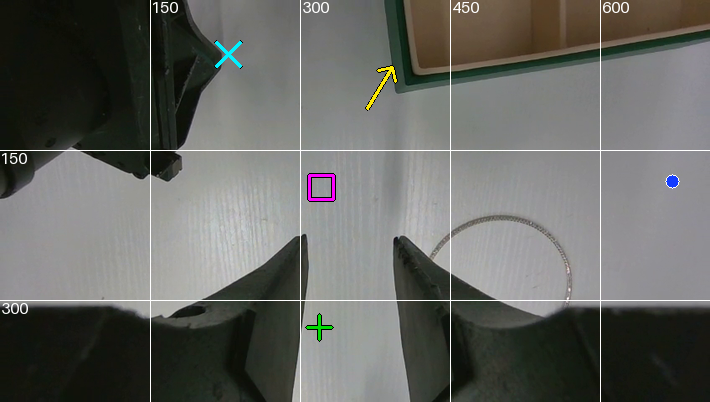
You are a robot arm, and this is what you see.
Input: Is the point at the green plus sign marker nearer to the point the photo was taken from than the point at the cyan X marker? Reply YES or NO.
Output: NO
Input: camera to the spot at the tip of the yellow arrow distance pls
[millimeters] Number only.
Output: 221
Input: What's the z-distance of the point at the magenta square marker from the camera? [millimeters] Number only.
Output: 239
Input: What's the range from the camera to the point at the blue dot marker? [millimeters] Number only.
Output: 232
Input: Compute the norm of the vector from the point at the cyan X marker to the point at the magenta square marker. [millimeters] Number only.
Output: 100
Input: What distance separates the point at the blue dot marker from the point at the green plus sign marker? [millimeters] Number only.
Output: 256
